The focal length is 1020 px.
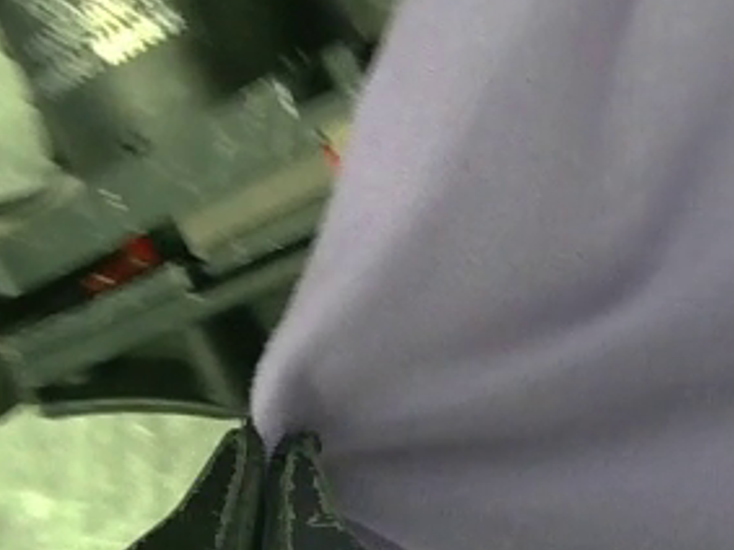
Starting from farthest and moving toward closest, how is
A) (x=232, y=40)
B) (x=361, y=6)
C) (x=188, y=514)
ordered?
1. (x=361, y=6)
2. (x=232, y=40)
3. (x=188, y=514)

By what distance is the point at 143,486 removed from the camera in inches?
9.99

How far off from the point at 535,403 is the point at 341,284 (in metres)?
0.042

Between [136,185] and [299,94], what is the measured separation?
0.029 meters

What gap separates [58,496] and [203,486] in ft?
0.549

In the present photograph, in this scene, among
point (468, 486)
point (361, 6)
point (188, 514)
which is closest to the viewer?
point (188, 514)

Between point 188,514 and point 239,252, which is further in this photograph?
point 239,252

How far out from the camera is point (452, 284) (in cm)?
16.5

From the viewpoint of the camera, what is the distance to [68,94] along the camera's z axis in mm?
160

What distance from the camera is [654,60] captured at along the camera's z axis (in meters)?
0.180

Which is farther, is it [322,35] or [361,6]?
[361,6]

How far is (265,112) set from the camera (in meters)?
0.148

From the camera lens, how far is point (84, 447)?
26.4 cm

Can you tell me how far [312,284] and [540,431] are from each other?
0.049 metres

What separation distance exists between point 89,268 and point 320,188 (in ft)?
0.137

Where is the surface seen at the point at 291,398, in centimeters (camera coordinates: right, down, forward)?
(-1.2, 2.0, 16.3)

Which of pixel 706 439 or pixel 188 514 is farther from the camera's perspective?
pixel 706 439

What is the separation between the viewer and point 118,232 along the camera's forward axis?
0.517ft

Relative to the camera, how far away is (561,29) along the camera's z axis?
17.3cm

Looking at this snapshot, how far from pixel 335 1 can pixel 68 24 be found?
45mm

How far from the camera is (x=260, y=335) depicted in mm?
173

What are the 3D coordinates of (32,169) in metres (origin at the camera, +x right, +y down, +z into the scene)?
(-0.091, -0.028, 0.273)

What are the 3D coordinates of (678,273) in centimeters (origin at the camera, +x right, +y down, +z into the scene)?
(5.4, 0.0, 17.9)
